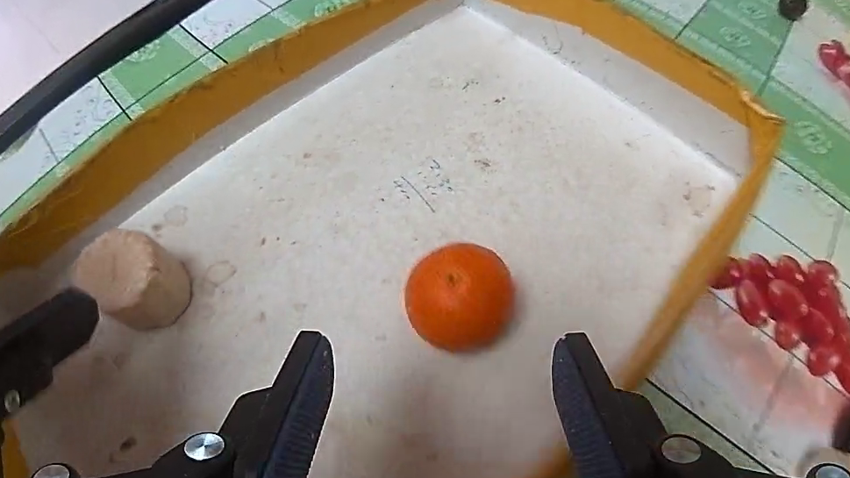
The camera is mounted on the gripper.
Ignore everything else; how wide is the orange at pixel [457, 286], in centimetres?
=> roughly 3.5 centimetres
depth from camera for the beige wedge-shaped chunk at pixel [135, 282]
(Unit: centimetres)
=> roughly 16.0 centimetres
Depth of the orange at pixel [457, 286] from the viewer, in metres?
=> roughly 0.161 metres
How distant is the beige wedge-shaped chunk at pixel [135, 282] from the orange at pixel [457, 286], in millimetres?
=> roughly 107 millimetres
